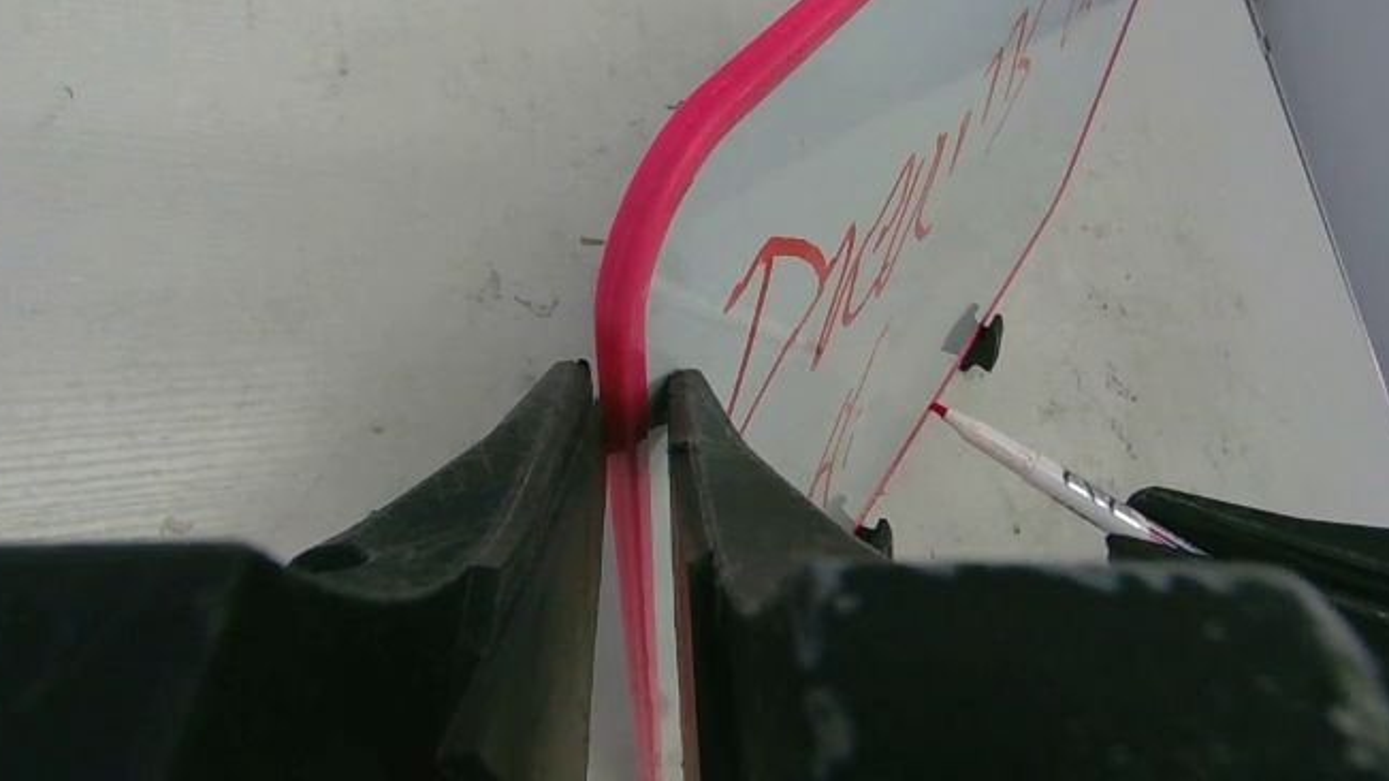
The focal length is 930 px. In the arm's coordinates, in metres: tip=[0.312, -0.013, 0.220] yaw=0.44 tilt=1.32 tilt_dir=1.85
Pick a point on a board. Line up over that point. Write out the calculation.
Board: at (839, 199)
Going straight down, the gripper lands at: (631, 385)
Error right in the picture ≈ 0.042 m
Error up in the picture ≈ 0.041 m
Picture right, in the arm's axes = (cos(yaw), sin(yaw)) = (cos(0.44), sin(0.44)) = (0.905, 0.426)
Picture up, in the arm's axes = (-sin(yaw), cos(yaw)) = (-0.426, 0.905)
Move = error right × picture right + error up × picture up = 0.042 × (0.905, 0.426) + 0.041 × (-0.426, 0.905) = (0.021, 0.055) m
New position = tip + move = (0.312, -0.013) + (0.021, 0.055) = (0.333, 0.042) m
Length of the move = √(0.021² + 0.055²) = 0.059 m
Lined up already (within 0.02 m)? 0.059 ≥ 0.02, so no
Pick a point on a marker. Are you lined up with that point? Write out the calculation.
Marker: at (1048, 476)
Going straight down, the gripper lands at: (631, 385)
Error right in the picture ≈ 0.179 m
Error up in the picture ≈ 0.011 m (as if seen from straight overhead; perspective puts the point's pixel below the landing spot)
Picture right, in the arm's axes = (cos(yaw), sin(yaw)) = (cos(0.44), sin(0.44)) = (0.905, 0.426)
Picture up, in the arm's axes = (-sin(yaw), cos(yaw)) = (-0.426, 0.905)
Move = error right × picture right + error up × picture up = 0.179 × (0.905, 0.426) + 0.011 × (-0.426, 0.905) = (0.157, 0.086) m
New position = tip + move = (0.312, -0.013) + (0.157, 0.086) = (0.469, 0.073) m
Length of the move = √(0.157² + 0.086²) = 0.179 m
Lined up (within 0.02 m)? 0.179 ≥ 0.02, so no
